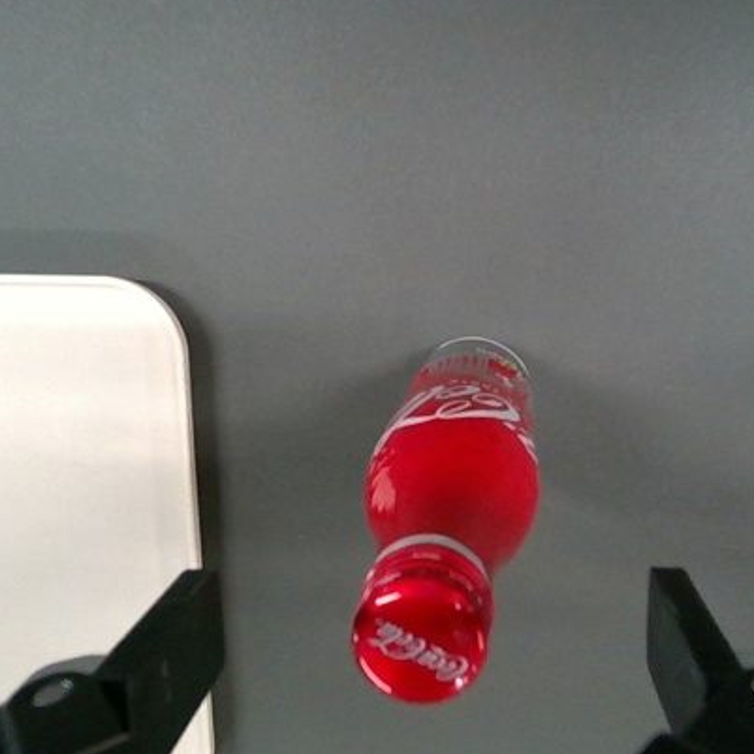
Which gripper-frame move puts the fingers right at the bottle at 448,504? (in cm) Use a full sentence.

The displacement from the fingertips to the bottle at 448,504 in the end-effector frame is 0.3 centimetres right, 0.7 centimetres up and 2.8 centimetres forward.

